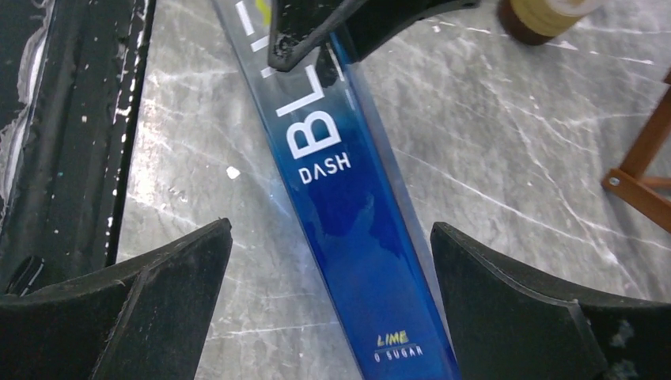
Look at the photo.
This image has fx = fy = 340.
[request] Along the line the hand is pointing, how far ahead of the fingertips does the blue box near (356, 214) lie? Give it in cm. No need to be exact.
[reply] 3 centimeters forward.
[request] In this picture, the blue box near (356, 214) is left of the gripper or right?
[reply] From what I can see, right.
